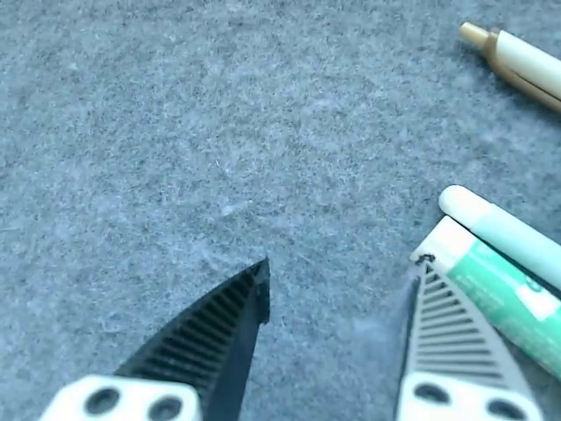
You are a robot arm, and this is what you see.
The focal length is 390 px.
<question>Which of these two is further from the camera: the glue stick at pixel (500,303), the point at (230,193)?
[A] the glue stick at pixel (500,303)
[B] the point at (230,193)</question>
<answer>[B]</answer>
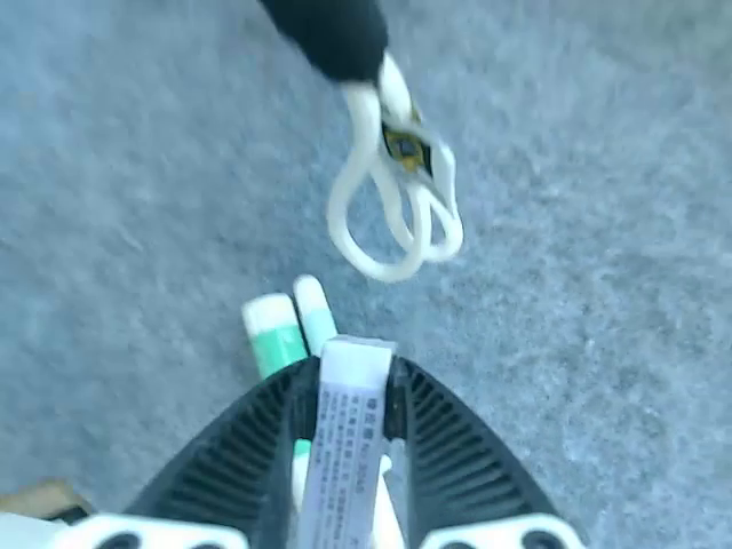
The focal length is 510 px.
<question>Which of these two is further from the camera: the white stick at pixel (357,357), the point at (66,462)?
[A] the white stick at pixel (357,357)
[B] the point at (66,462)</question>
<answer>[B]</answer>
